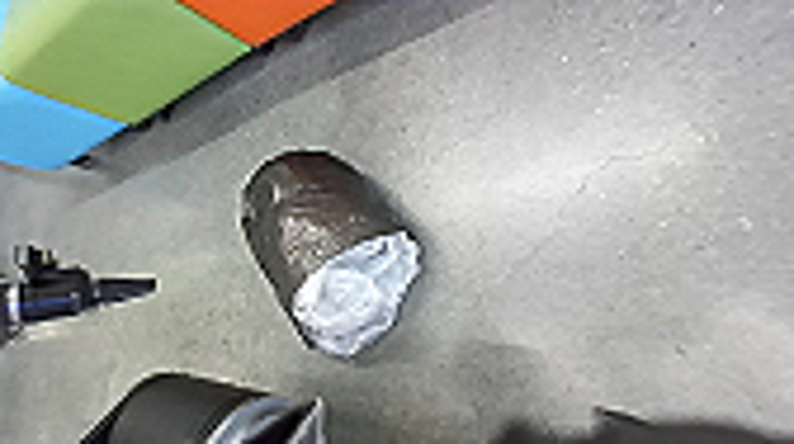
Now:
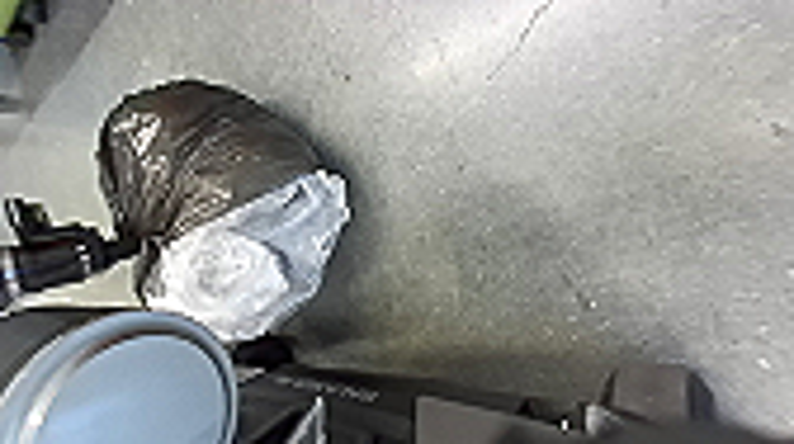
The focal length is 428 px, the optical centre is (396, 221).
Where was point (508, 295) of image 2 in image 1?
[501, 418]
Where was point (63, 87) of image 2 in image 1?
[164, 171]
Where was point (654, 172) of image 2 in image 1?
[607, 354]
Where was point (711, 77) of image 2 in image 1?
[643, 305]
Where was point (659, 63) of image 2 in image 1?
[615, 288]
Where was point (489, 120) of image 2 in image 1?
[507, 293]
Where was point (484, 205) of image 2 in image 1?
[494, 349]
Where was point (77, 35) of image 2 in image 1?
[194, 139]
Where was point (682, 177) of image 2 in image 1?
[624, 361]
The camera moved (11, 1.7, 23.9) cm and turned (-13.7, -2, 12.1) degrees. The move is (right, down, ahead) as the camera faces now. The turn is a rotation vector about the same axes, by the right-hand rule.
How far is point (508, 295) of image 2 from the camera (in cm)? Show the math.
Same point in image 1: (501, 418)
Lens distortion: small
With the camera's turn undone = (501, 418) rotated by (13.7, 2, -12.1) degrees = (536, 281)
Parallax in x = 536 - 508 = 28 px
Pixels from centre = 536 - 396 = 140 px
Depth = (focal length * move right - pixels from centre * move ahead) / parallax = (428 * 11 - 140 * 23.9) / 28 = (4708 - 3346) / 28 = 1362 / 28 = 48.6 cm
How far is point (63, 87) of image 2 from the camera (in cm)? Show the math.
Same point in image 1: (164, 171)
Lens distortion: small
With the camera's turn undone = (164, 171) rotated by (13.7, 2, -12.1) degrees = (157, 116)
Parallax in x = 157 - 63 = 94 px
Pixels from centre = 157 - 396 = -239 px
Depth = (focal length * move right - pixels from centre * move ahead) / parallax = (428 * 11 - (-239) * 23.9) / 94 = (4708 - (-5712.1)) / 94 = 10420.1 / 94 = 110.9 cm
